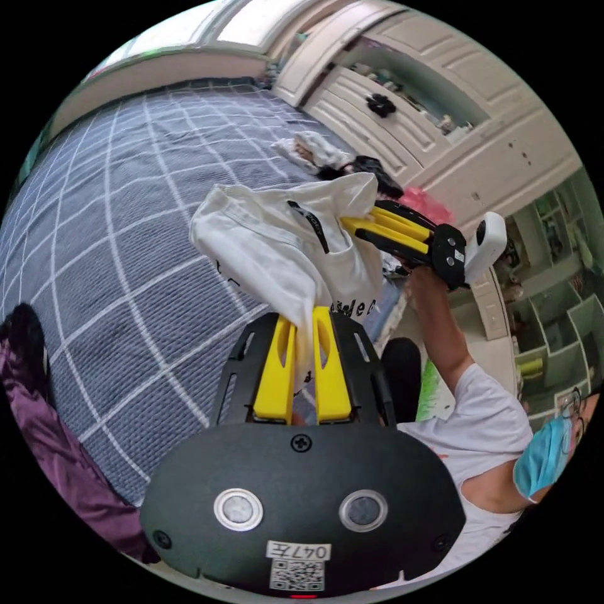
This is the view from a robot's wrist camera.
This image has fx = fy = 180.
The camera's distance to pixel (x=165, y=213) comes out to 30.2 cm.
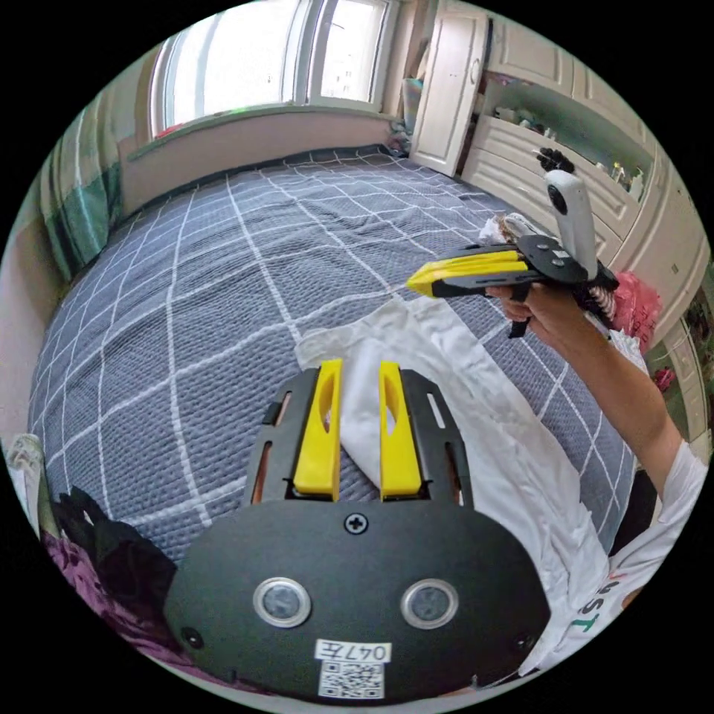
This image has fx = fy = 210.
The camera's distance to pixel (x=183, y=331) comes out to 25.1 cm.
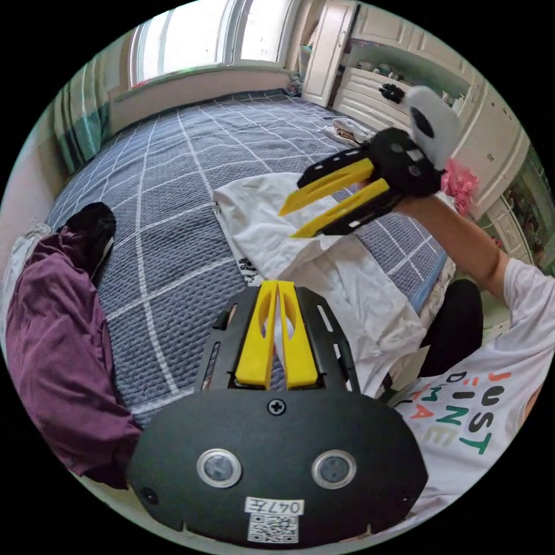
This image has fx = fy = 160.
The camera's distance to pixel (x=148, y=301) comes out to 21.1 cm.
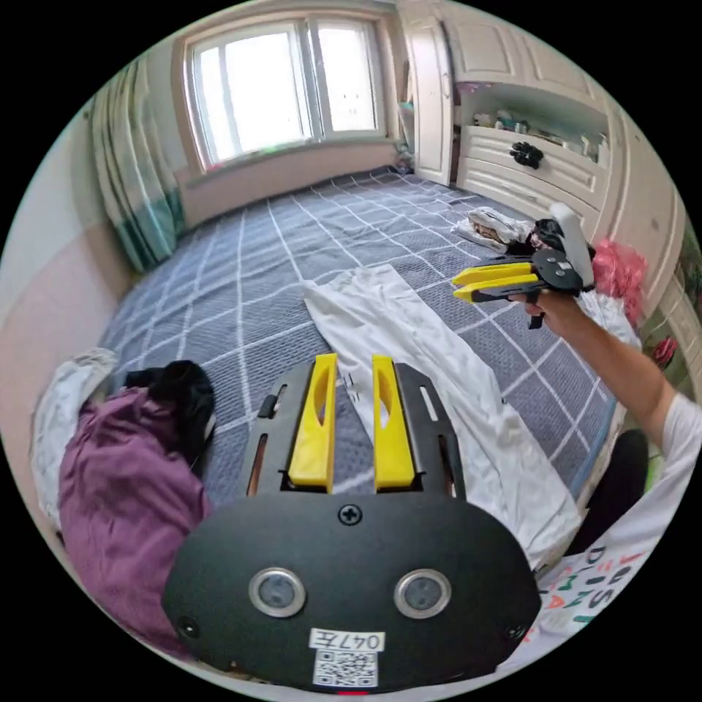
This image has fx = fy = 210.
The camera's distance to pixel (x=192, y=263) comes out to 75.1 cm.
